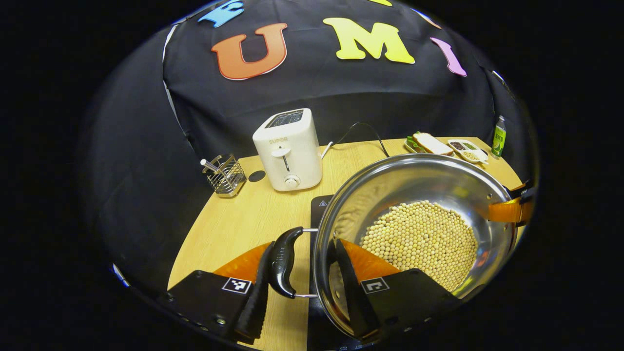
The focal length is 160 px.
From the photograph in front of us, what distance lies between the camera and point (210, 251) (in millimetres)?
217

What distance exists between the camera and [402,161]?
17.4 cm

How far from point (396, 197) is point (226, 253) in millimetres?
294

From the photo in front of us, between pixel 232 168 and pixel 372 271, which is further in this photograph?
pixel 232 168

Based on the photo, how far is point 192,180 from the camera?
1.666 ft

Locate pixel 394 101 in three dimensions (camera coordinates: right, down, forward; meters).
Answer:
(0.315, -0.329, 0.456)

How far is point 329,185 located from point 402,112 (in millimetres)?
465

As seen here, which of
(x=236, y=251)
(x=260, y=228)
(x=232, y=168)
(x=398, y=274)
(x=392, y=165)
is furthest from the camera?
(x=232, y=168)

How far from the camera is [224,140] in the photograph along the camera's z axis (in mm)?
534

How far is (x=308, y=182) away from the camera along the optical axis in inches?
12.64

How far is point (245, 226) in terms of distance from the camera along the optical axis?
0.873 feet

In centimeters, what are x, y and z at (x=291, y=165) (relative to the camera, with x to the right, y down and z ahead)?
(-3.6, -2.8, 28.6)

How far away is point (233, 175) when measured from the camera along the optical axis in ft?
1.127

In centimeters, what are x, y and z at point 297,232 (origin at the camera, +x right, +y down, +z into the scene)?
(-1.3, 5.7, 13.6)

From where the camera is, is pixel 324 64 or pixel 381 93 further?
pixel 381 93

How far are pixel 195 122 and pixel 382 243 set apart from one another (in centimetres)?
71.8

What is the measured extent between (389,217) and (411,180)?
6.6cm

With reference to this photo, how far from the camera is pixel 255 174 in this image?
42.0cm

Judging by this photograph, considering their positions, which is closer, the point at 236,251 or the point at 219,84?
the point at 236,251

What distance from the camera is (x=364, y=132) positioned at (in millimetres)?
533

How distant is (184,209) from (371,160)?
710 millimetres

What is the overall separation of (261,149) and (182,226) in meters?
0.548

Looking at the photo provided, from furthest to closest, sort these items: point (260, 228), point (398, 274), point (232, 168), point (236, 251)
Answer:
point (232, 168) > point (260, 228) > point (236, 251) > point (398, 274)
